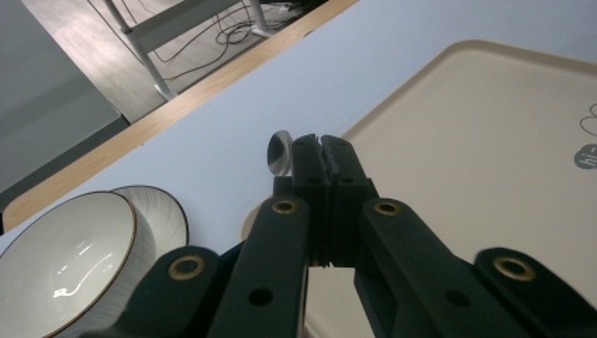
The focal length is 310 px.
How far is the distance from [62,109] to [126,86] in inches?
25.30

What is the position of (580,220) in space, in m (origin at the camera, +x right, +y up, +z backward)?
(0.208, -0.038, -0.223)

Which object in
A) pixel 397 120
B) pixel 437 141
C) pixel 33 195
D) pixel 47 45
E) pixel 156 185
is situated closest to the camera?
pixel 437 141

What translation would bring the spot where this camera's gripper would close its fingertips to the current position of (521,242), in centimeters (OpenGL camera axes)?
(15.9, -5.9, -11.5)

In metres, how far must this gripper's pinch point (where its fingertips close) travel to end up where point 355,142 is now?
0.22

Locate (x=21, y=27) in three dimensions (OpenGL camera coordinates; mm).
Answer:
(-1111, 569, -1221)

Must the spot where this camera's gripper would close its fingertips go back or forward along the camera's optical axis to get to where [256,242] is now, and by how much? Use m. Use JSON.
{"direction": "back", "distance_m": 0.042}

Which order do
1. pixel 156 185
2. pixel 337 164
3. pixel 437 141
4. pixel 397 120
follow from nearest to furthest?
pixel 337 164 < pixel 437 141 < pixel 397 120 < pixel 156 185

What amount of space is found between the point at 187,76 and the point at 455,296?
6.787ft

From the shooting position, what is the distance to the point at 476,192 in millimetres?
257

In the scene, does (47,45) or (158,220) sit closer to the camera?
(158,220)

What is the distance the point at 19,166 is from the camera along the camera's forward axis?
1.39 metres

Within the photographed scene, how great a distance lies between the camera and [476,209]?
247 millimetres

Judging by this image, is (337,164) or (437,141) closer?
(337,164)

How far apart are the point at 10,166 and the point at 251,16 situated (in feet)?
5.74

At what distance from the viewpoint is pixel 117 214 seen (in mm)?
255

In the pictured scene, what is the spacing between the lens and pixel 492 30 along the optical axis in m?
0.40

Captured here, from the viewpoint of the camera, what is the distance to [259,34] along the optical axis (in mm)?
2011

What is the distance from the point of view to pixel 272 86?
0.43 meters

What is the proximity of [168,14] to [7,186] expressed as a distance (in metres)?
1.12

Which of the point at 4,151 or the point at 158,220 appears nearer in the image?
the point at 158,220

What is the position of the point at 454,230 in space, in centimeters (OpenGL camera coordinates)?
(12.3, -4.8, -24.0)

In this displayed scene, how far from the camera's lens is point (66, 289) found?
24.9 cm

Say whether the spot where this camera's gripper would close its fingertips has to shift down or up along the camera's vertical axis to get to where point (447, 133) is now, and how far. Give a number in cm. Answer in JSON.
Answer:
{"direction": "up", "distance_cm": 3.2}

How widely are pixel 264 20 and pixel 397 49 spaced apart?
1773mm

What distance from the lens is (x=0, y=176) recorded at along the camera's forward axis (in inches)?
53.47

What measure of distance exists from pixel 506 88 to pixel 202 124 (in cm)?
36.4
